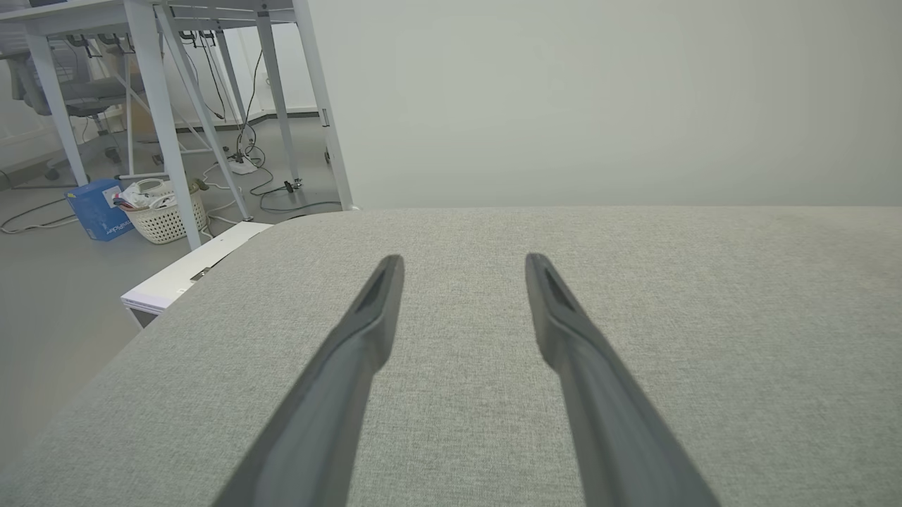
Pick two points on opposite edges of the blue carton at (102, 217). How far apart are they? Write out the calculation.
Physical size ≈ 23.1 cm
Endpoints: (90, 183), (111, 240)
Size in pixels = √((111 − 90)² + (240 − 183)²) = 61 px
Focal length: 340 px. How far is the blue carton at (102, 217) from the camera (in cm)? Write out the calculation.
Distance = focal length × physical size ÷ size in pixels = 340 × 23.1 ÷ 61 = 128.8 cm
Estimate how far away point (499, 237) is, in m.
0.395
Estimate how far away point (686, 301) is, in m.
0.282
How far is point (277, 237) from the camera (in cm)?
46.2
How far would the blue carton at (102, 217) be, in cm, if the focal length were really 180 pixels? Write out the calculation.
Distance = focal length × physical size ÷ size in pixels = 180 × 23.1 ÷ 61 = 68.2 cm
